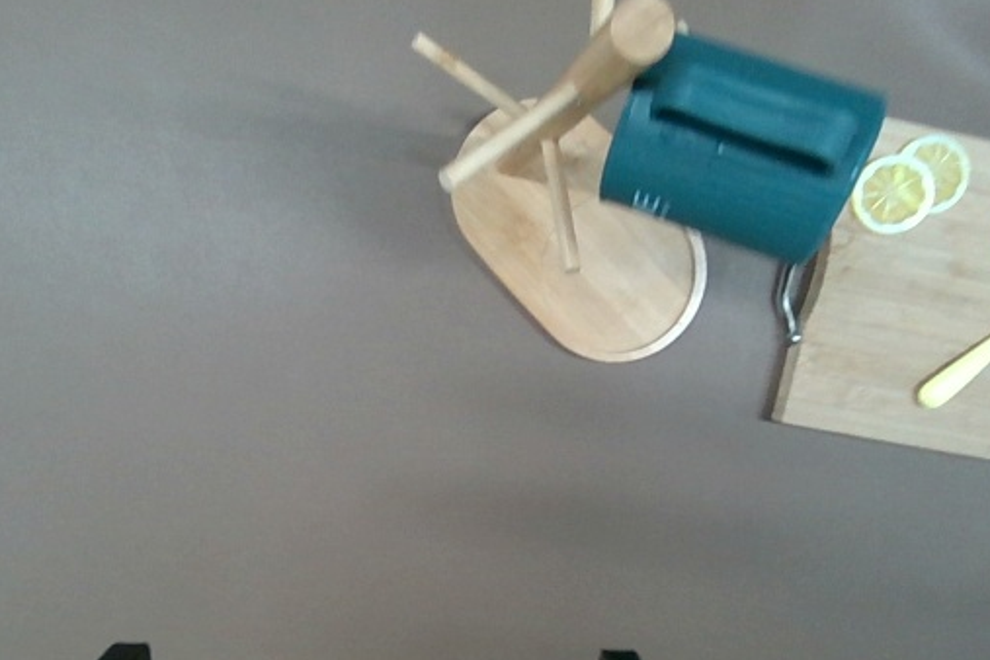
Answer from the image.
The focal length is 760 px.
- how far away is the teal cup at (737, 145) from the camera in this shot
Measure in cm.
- approximately 30.3 cm
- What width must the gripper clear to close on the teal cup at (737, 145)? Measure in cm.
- approximately 9.5 cm
